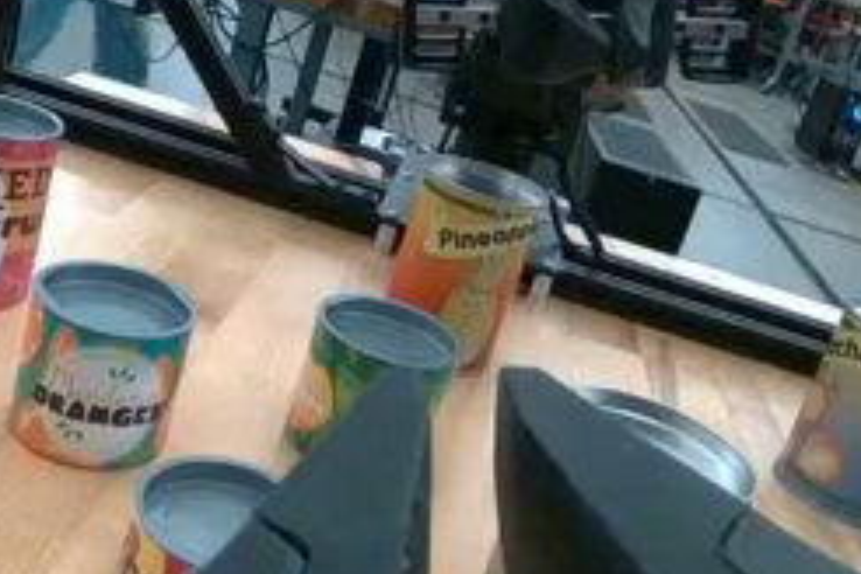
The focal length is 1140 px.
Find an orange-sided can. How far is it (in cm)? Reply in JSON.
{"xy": [481, 208], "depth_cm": 56.9}
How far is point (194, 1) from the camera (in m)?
0.747
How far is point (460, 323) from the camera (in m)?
0.588
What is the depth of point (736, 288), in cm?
83.5
